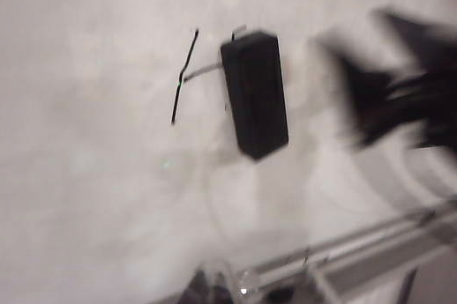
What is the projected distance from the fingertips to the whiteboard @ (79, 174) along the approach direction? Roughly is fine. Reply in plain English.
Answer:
About 0.21 meters, forward only.
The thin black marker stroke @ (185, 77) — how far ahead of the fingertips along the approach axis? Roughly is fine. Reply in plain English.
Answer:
Still 0.27 meters.
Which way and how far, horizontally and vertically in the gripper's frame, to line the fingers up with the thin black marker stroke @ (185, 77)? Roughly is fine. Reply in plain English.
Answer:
Move the gripper 0.05 meters left and 0.06 meters down.
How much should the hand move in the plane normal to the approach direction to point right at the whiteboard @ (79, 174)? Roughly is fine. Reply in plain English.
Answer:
The in-plane displacement from the gripper axis to the whiteboard @ (79, 174) amounts to 0.13 meters left and 0.12 meters down.
